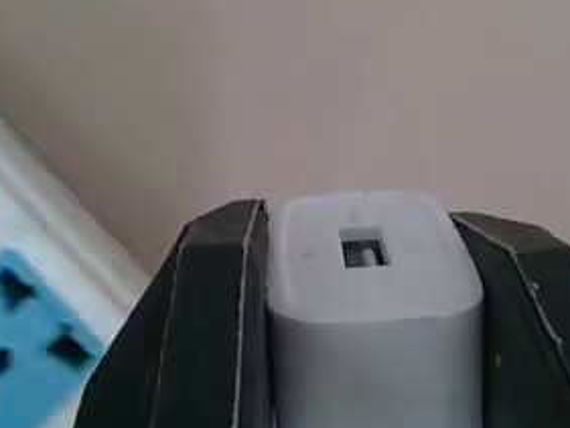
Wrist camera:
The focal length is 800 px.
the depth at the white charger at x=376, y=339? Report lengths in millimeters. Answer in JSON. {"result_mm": 79}
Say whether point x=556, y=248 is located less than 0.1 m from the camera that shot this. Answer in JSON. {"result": true}
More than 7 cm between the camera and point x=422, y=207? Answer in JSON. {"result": true}
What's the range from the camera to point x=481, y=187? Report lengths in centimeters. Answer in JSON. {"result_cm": 20.5}
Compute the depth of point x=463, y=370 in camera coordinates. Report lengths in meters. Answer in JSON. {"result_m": 0.082}
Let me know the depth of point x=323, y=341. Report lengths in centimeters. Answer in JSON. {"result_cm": 7.9}
